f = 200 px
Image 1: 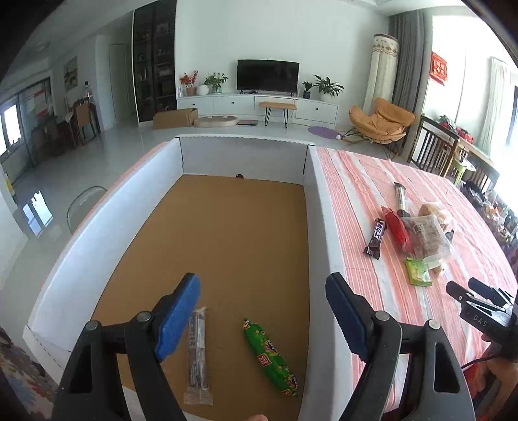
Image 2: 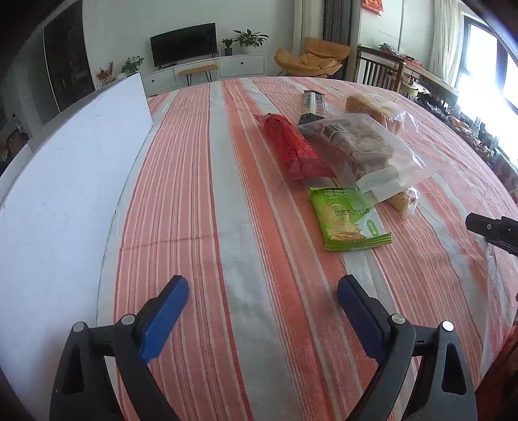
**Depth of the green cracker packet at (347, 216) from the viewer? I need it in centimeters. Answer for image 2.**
Around 13.7 cm

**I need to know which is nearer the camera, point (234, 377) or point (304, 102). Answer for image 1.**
Point (234, 377)

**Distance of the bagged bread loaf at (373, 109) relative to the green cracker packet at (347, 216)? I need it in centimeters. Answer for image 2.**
Around 18.1 cm

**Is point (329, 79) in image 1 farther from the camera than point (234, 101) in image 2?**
Yes

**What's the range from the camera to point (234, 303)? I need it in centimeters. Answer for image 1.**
Around 22.7 cm

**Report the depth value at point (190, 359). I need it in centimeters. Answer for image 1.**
Around 15.7 cm

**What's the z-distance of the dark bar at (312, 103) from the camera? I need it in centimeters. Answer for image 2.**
Around 26.6 cm

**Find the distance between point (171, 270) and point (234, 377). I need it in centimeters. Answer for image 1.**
Around 16.4 cm

